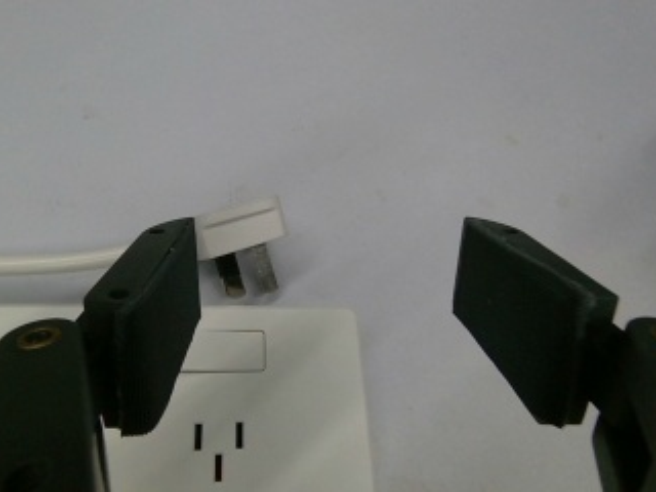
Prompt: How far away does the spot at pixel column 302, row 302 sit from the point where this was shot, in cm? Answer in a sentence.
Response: From the lens, the spot at pixel column 302, row 302 is about 18 cm away.

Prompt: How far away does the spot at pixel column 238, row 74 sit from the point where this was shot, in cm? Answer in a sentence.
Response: From the lens, the spot at pixel column 238, row 74 is about 23 cm away.

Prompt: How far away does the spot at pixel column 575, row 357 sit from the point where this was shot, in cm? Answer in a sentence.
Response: From the lens, the spot at pixel column 575, row 357 is about 8 cm away.

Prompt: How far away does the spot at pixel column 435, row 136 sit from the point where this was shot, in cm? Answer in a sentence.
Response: From the lens, the spot at pixel column 435, row 136 is about 24 cm away.

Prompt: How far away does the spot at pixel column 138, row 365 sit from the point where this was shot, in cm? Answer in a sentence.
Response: From the lens, the spot at pixel column 138, row 365 is about 7 cm away.

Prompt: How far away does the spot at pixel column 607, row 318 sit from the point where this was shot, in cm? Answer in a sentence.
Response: From the lens, the spot at pixel column 607, row 318 is about 8 cm away.

